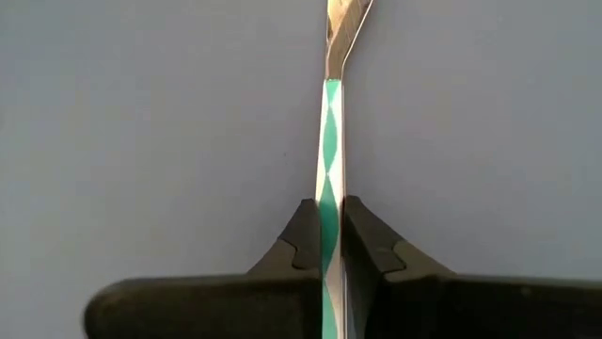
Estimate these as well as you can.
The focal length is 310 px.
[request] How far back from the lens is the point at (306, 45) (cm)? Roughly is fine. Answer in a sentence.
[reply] From the lens, the point at (306, 45) is about 12 cm away.
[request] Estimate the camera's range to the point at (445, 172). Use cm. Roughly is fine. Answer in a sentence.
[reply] As far as I can tell, the point at (445, 172) is 11 cm from the camera.
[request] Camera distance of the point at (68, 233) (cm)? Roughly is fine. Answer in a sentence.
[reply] In camera coordinates, the point at (68, 233) has a depth of 12 cm.
